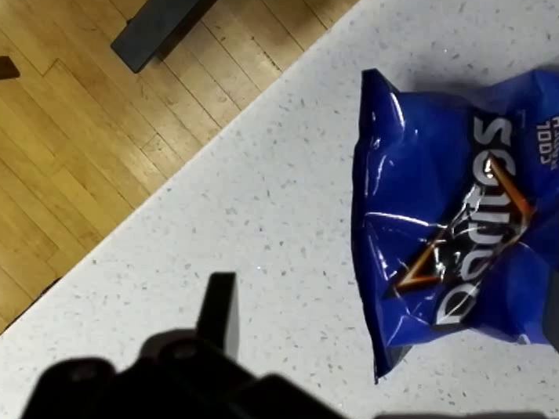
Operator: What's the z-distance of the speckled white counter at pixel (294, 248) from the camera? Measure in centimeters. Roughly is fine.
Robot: Around 28cm.
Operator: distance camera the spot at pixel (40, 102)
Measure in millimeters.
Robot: The spot at pixel (40, 102) sits about 1299mm away.
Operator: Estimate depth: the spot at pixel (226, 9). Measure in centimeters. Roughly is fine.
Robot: It's about 114cm away.
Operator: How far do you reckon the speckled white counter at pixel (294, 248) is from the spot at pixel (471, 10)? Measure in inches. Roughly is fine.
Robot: Just about 5in.
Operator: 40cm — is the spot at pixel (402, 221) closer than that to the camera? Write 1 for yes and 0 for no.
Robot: 1
